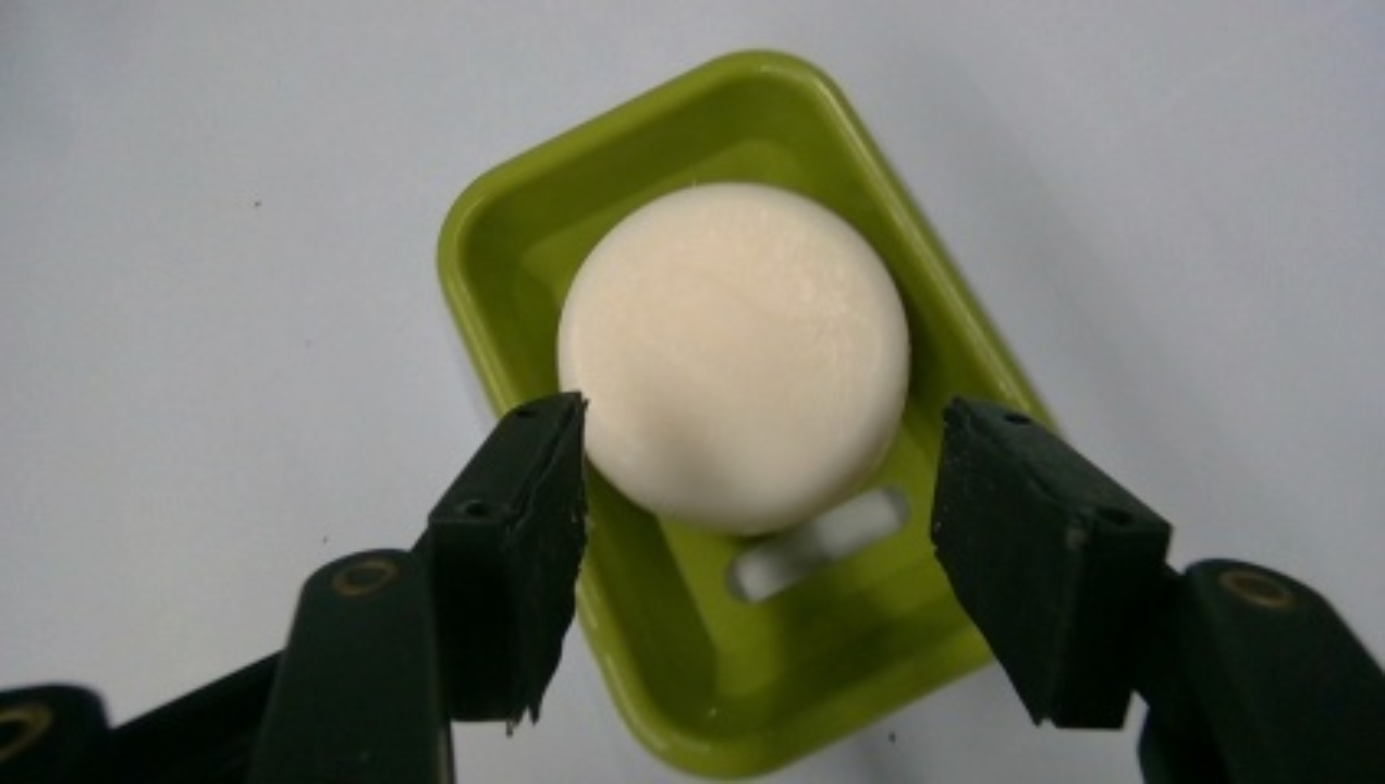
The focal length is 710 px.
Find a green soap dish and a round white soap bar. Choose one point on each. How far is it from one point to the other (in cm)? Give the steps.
Green soap dish: at (540, 246), depth ≈ 16.3 cm
Round white soap bar: at (736, 351), depth ≈ 12.1 cm
Gap across the image ≈ 5.0 cm
Depth gap = 16.3 − 12.1 = 4.2 cm
Straight-line distance = √(gap across the image² + depth gap²) = √(5.0² + 4.2²) = 6.5 cm
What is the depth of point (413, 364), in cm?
18.1
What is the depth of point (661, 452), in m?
0.12
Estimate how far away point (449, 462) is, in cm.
17.4
